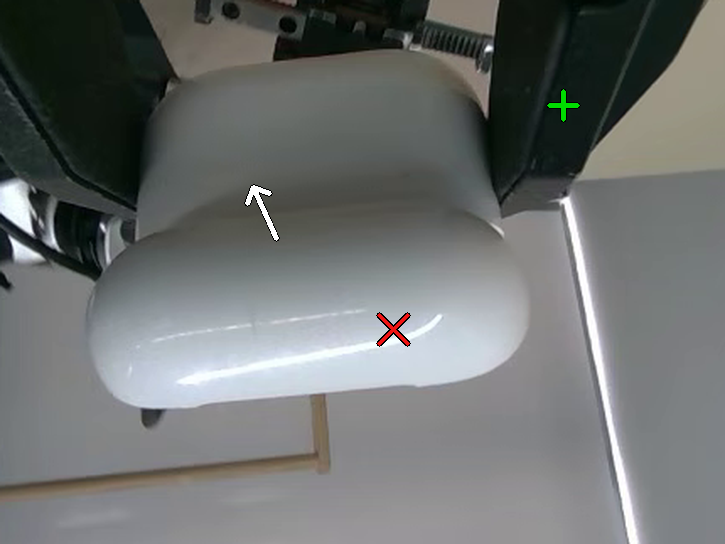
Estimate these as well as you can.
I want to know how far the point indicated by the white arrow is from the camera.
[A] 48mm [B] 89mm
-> [B] 89mm
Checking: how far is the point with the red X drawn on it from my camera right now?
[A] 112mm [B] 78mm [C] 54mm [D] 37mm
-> [B] 78mm
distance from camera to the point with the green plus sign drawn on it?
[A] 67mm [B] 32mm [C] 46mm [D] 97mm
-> [A] 67mm
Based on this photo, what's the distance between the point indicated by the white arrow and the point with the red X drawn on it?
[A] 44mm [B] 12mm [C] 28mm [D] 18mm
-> [C] 28mm
